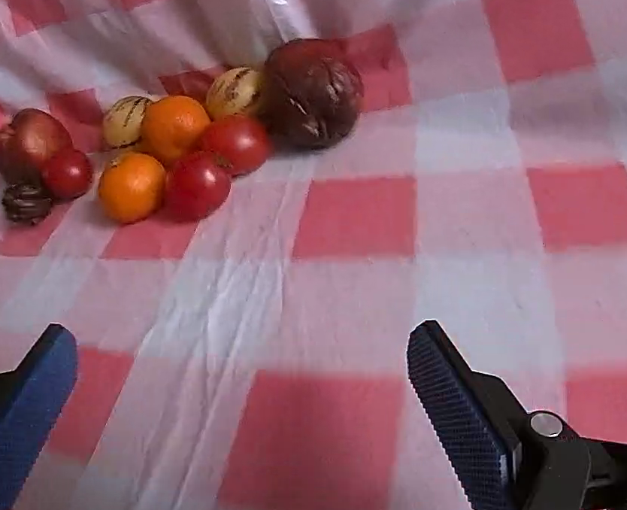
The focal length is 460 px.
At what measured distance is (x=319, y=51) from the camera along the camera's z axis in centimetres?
23.7

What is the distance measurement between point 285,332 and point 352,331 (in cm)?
2.7

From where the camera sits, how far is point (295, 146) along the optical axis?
0.27 metres

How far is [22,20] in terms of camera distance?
0.860 ft

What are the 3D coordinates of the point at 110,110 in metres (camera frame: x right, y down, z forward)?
(-0.135, -0.096, 0.279)

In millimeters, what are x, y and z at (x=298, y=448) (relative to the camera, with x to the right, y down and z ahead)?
(-3, 66, 148)

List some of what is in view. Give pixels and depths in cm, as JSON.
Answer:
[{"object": "red-and-white checked tablecloth", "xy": [393, 235], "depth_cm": 20.5}, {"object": "apple", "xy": [31, 142], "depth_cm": 27.9}, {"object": "large dark red fruit", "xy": [313, 93], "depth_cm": 23.1}]

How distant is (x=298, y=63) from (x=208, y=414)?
0.593ft

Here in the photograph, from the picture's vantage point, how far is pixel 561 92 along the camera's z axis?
21.4cm

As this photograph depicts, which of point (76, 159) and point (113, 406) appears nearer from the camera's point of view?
point (113, 406)

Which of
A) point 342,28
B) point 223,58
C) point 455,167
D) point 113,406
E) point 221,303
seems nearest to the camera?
point 113,406

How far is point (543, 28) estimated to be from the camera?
211 mm

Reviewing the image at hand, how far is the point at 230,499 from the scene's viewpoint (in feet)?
0.46

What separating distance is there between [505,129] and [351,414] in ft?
0.56

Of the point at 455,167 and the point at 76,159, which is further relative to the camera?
the point at 76,159

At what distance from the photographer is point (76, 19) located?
0.26 meters

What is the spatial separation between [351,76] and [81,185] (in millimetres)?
191

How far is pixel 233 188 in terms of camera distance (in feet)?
0.84
